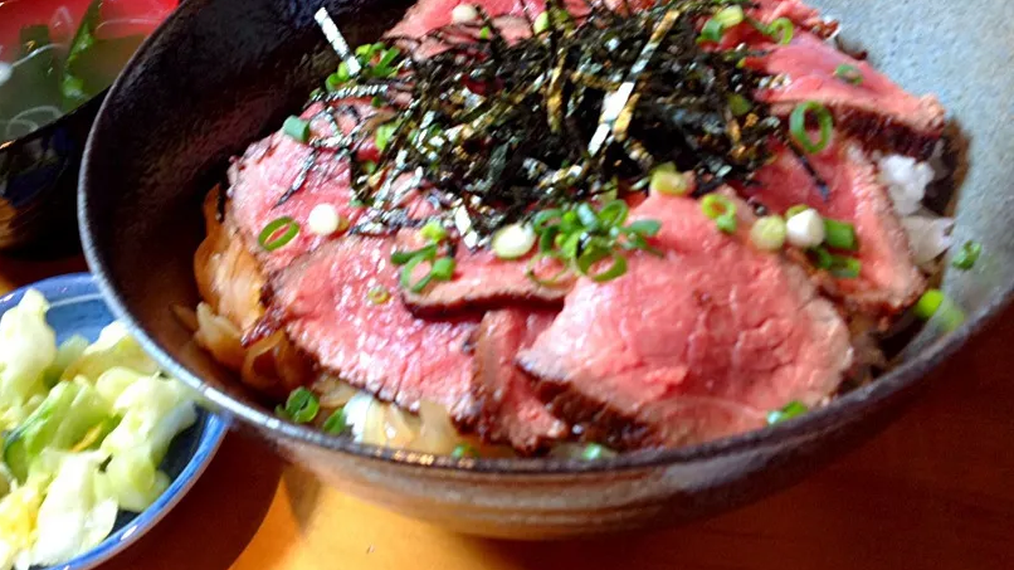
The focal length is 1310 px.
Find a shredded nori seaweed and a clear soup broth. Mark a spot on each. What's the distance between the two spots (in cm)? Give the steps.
Shredded nori seaweed: pixel (555, 111), depth: about 28.7 cm
Clear soup broth: pixel (8, 72), depth: about 38.6 cm
Difference across the image: about 15.2 cm
Depth difference = 38.6 - 28.7 = 9.9 cm
Total distance = sqrt(difference across the image^2 + depth difference^2) = sqrt(15.2^2 + 9.9^2) = 18.1 cm
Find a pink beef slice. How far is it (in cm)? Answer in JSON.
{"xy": [692, 336], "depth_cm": 25.1}
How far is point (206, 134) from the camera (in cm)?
31.8
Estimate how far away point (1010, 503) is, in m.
0.26
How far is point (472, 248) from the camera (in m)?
0.28
